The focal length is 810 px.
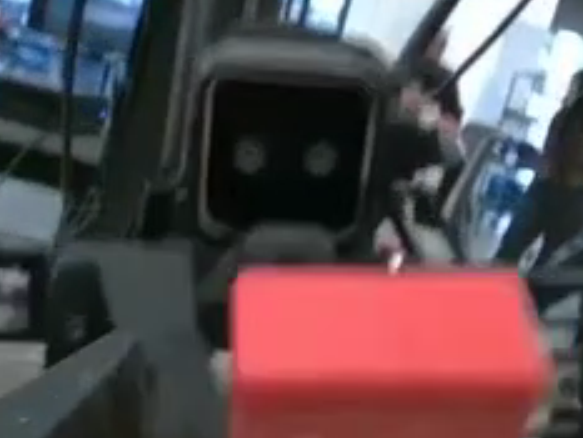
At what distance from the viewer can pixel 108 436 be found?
0.297 ft

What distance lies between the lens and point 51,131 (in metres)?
0.928

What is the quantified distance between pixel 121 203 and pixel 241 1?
0.177 meters

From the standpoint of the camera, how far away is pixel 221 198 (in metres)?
0.209

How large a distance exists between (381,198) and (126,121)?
0.966 ft

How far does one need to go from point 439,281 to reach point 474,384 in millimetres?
12

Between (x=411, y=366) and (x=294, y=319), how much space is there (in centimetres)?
1.4

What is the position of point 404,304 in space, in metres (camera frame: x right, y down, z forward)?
(0.013, 0.009, 0.091)

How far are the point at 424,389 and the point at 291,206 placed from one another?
12.9 cm

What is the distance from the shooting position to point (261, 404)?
8.6 cm

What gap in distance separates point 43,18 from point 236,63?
0.743 meters

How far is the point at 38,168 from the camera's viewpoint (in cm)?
92.2

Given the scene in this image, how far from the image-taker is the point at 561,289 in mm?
209

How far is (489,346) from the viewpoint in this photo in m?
0.089

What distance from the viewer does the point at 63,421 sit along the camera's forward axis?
78mm

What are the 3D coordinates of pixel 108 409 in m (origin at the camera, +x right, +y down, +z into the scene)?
(-0.020, 0.021, 0.090)

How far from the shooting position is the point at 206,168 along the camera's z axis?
0.676 feet

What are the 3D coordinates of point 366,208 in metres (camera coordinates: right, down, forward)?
(0.020, -0.003, 0.217)
